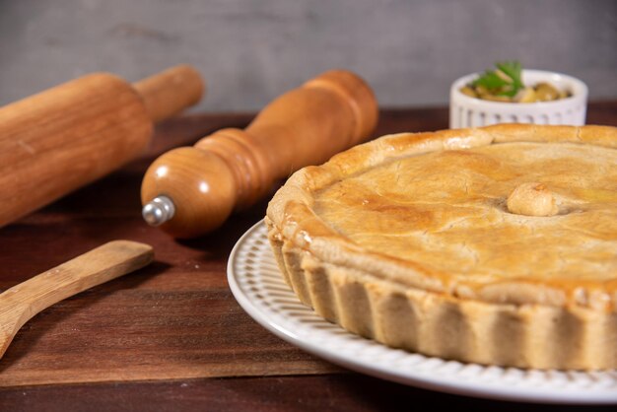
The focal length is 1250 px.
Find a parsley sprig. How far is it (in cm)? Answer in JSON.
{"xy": [502, 79], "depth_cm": 84.0}
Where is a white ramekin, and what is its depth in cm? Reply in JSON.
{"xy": [520, 111], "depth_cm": 80.9}
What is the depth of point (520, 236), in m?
0.580
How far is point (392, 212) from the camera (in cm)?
60.7
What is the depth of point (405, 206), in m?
0.614
